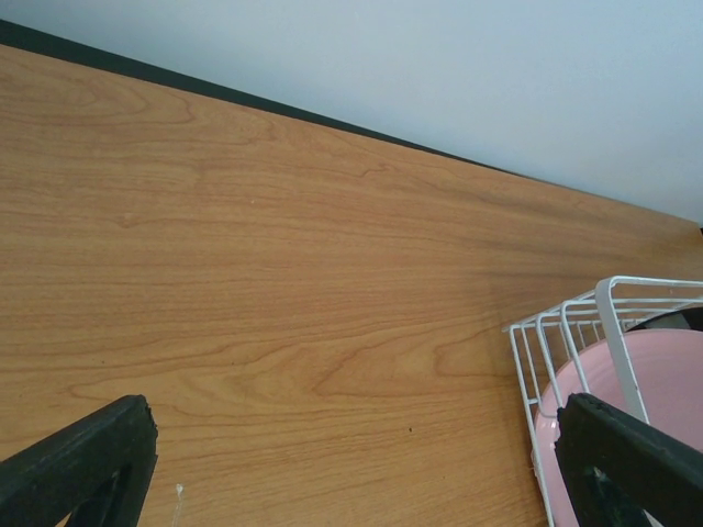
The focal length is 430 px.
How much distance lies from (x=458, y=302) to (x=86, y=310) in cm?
28.0

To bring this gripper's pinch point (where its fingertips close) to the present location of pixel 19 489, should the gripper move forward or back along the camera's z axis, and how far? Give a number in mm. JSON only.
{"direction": "back", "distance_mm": 36}

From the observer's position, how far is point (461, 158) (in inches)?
18.94

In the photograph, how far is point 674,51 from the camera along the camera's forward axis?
0.347 metres

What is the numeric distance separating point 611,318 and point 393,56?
243mm

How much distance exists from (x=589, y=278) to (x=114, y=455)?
21.26 inches

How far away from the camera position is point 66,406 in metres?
0.208

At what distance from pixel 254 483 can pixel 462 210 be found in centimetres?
30.2

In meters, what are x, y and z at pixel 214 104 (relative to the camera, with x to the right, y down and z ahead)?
(-0.096, -0.115, 0.308)

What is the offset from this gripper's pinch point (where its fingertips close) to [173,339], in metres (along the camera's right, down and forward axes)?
(-0.101, 0.008, 0.149)

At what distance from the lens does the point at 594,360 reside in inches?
12.71

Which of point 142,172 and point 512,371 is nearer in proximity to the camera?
point 142,172

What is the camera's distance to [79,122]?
25.5cm

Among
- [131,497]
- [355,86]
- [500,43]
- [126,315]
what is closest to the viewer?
[131,497]

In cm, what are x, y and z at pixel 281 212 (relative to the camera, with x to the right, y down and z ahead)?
(-4.8, -3.8, 31.0)

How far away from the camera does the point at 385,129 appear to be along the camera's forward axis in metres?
0.412

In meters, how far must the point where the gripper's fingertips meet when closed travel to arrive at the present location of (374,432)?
0.213

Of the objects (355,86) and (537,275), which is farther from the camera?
(537,275)

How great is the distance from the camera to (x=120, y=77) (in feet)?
0.909

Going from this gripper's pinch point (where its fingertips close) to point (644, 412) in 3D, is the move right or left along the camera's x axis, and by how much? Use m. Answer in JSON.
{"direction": "right", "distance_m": 0.180}

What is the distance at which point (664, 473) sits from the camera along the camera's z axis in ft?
0.206

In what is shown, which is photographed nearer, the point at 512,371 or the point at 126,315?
the point at 126,315

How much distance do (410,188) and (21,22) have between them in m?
0.301

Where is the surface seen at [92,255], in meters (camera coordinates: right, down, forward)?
(-0.141, -0.005, 0.236)

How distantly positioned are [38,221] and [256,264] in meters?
0.122

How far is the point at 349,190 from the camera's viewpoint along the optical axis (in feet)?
1.152

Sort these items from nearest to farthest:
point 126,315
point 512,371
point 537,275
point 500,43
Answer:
point 126,315 < point 500,43 < point 512,371 < point 537,275
